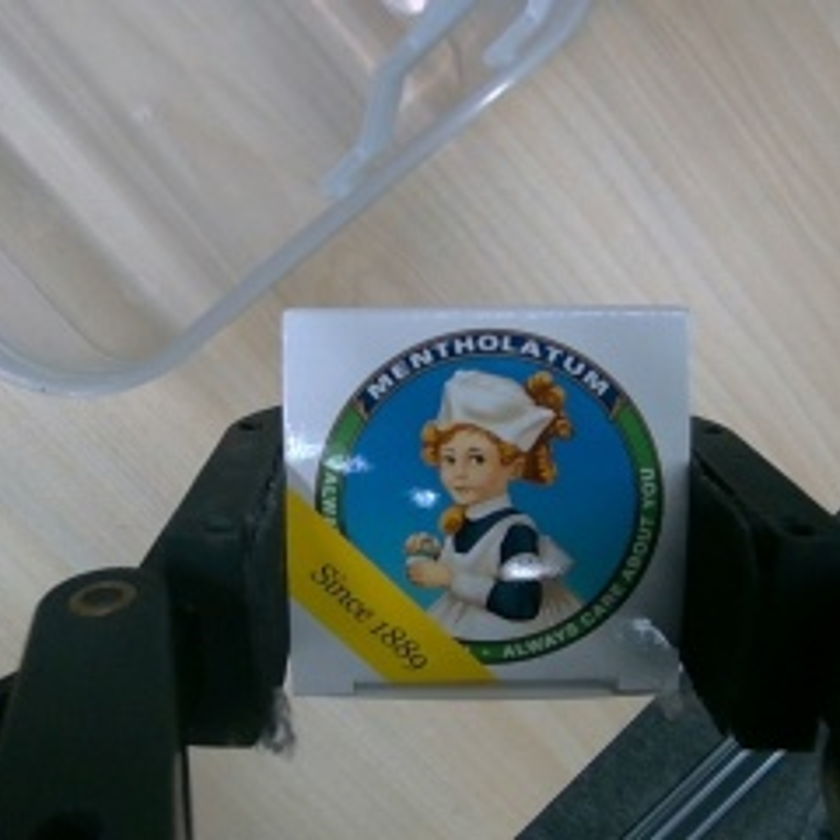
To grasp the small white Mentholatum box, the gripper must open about 1.8 in.
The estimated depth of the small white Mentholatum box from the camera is 3.3 in.
